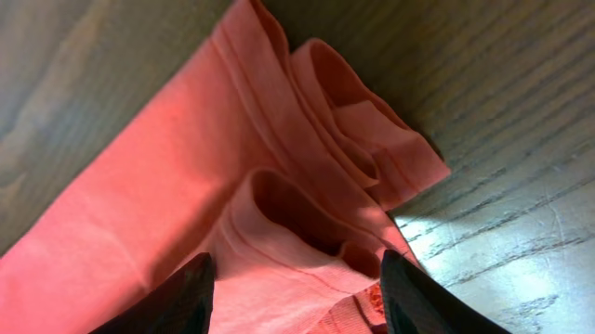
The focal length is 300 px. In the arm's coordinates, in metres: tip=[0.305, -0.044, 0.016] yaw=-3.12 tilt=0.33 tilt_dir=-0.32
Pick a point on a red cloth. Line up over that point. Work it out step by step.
Red cloth: pixel (263, 114)
Going straight down, the gripper lands at: (300, 264)
Offset right in the picture ≈ -0.015 m
Offset up in the picture ≈ 0.048 m
Picture right, in the arm's axes = (cos(yaw), sin(yaw)) = (cos(-3.12), sin(-3.12)) = (-1.000, -0.022)
Picture up, in the arm's axes = (-sin(yaw), cos(yaw)) = (0.022, -1.000)
Move = offset right · picture right + offset up · picture up = -0.015 · (-1.000, -0.022) + 0.048 · (0.022, -1.000) = (0.016, -0.048) m
Goal = tip + move = (0.305, -0.044) + (0.016, -0.048) = (0.321, -0.092) m
Length of the move = √(0.016² + (-0.048)²) = 0.051 m
Already lined up (within 0.02 m)? 0.051 ≥ 0.02, so no
